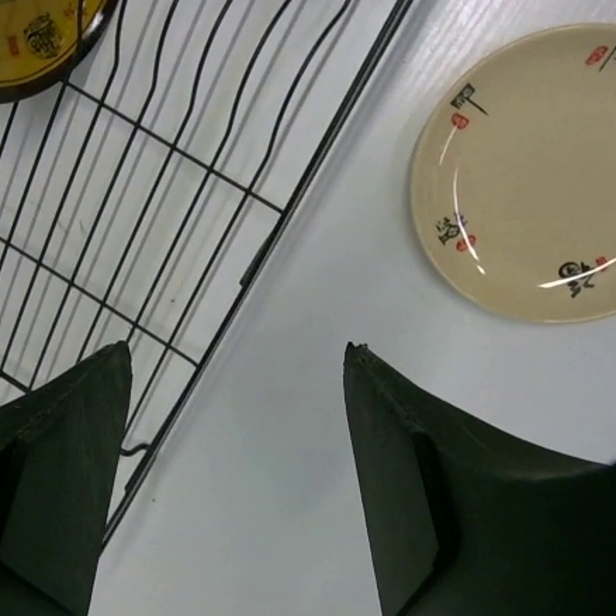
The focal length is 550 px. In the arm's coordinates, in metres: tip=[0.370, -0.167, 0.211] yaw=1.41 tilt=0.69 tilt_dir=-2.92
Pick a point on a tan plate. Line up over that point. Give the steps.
Tan plate: pixel (559, 162)
Where the gripper would land: (344, 242)
Offset right in the picture ≈ 0.112 m
Offset up in the picture ≈ 0.048 m
Picture right, in the arm's axes = (cos(yaw), sin(yaw)) = (cos(1.41), sin(1.41)) = (0.160, 0.987)
Picture up, in the arm's axes = (-sin(yaw), cos(yaw)) = (-0.987, 0.160)
Move = offset right × picture right + offset up × picture up = 0.112 × (0.160, 0.987) + 0.048 × (-0.987, 0.160) = (-0.029, 0.118) m
Target = tip + move = (0.370, -0.167) + (-0.029, 0.118) = (0.341, -0.049) m
Distance to move = √((-0.029)² + 0.118²) = 0.122 m
Lined up already (within 0.02 m)? 0.122 ≥ 0.02, so no
